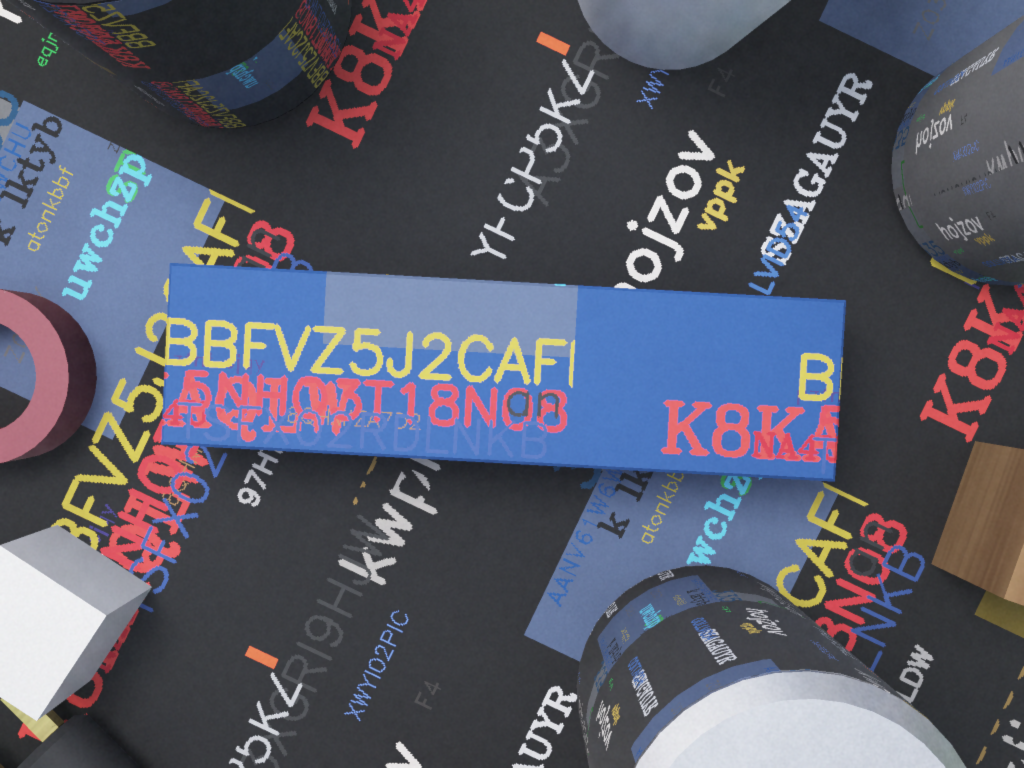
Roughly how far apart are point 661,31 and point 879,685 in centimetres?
16.1

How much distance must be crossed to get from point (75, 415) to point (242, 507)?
0.055 metres

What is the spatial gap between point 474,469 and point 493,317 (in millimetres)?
59

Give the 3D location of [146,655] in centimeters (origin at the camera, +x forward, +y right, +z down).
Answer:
(30.0, -11.0, 8.2)

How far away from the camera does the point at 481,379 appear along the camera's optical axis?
0.850 feet

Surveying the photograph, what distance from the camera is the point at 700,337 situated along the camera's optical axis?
0.850 ft

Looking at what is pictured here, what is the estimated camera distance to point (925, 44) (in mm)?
296

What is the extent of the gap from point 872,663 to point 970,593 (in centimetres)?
3.6

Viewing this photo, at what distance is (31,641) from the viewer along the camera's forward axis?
0.873 feet

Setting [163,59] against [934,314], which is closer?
[163,59]

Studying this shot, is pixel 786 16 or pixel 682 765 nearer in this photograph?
pixel 682 765

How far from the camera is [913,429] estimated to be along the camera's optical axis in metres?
0.299

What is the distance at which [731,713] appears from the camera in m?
0.190

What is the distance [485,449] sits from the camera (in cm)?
26.0

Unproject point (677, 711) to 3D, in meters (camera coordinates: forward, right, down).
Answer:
(0.196, 0.032, 0.064)

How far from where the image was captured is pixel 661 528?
29.9 cm

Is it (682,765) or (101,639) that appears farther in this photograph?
(101,639)
